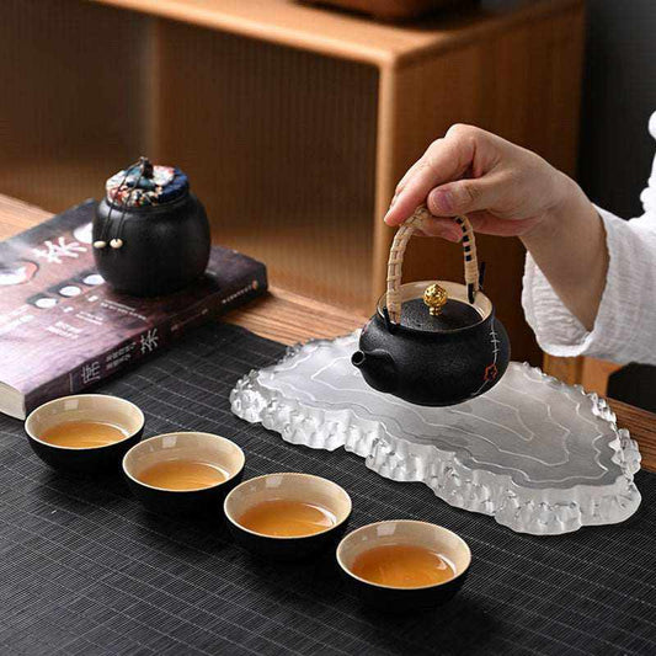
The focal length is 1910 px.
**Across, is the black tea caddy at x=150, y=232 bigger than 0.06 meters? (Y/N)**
Y.

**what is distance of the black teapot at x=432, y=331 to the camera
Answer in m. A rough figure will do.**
1.12 meters.

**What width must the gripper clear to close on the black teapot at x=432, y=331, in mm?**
About 84 millimeters.

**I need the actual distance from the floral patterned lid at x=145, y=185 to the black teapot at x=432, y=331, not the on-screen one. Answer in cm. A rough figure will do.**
28 centimeters or so.

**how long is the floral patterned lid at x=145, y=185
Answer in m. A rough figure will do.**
0.06 meters end to end.

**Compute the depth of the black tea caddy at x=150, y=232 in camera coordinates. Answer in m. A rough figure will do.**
The camera is 1.31 meters from the black tea caddy at x=150, y=232.

